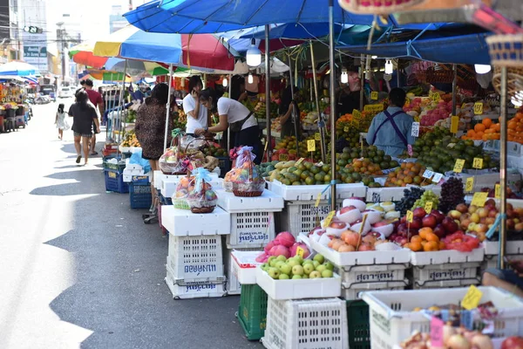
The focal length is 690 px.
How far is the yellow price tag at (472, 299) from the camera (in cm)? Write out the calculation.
Opposite edges: (476, 286), (464, 308)
Actual size ≈ 13.2 cm
Apparent size = √((476 - 464)² + (308 - 286)²) = 25 px
Distance from the camera = focal length × actual size / apparent size = 690 × 13.2 / 25 = 364.3 cm
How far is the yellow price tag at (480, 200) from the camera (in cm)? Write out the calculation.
Opposite edges: (471, 199), (487, 199)
Actual size ≈ 11.7 cm
Apparent size = 487 - 471 = 16 px
Distance from the camera = focal length × actual size / apparent size = 690 × 11.7 / 16 = 504.6 cm
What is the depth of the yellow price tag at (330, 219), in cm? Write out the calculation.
Opposite edges: (335, 210), (323, 227)
Actual size ≈ 15.9 cm
Apparent size = √((335 - 323)² + (227 - 210)²) = 21 px
Distance from the camera = focal length × actual size / apparent size = 690 × 15.9 / 21 = 522.4 cm
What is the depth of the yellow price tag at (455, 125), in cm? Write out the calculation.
Opposite edges: (455, 115), (453, 133)
Actual size ≈ 25.0 cm
Apparent size = √((455 - 453)² + (133 - 115)²) = 18 px
Distance from the camera = focal length × actual size / apparent size = 690 × 25.0 / 18 = 958.3 cm
